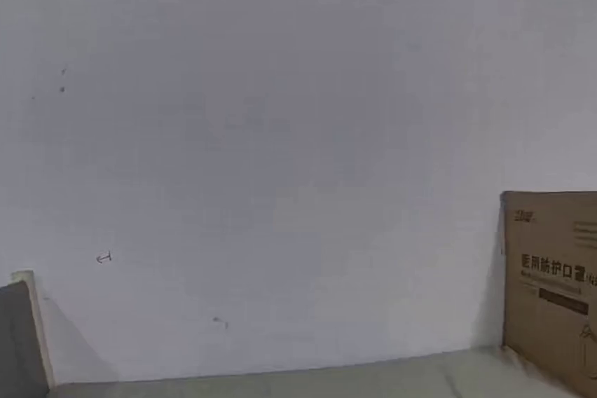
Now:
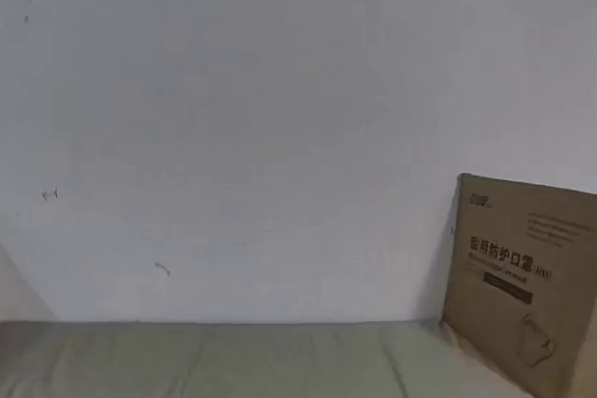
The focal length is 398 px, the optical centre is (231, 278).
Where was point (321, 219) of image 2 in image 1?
[372, 257]
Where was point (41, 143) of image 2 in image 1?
[91, 210]
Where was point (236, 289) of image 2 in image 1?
[295, 335]
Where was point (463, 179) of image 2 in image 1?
[505, 197]
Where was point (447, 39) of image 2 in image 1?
[469, 59]
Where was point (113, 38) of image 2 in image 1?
[149, 102]
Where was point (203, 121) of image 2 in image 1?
[245, 174]
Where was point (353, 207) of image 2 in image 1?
[402, 241]
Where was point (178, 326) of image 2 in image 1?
[240, 377]
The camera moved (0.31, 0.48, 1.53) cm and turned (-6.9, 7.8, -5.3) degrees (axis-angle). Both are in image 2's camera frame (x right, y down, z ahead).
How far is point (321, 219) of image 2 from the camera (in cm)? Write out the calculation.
In image 1: (372, 257)
Lens distortion: small
With the camera's turn undone = (372, 257) rotated by (6.9, -7.8, 5.3) degrees = (318, 221)
Shift in x = 318 − 321 = -3 px, too small to triangulate
Depth by eye ≈ 112.3 cm
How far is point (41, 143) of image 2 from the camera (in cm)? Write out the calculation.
In image 1: (91, 210)
Lens distortion: too large to triangulate
Depth by eye ≈ 101.6 cm
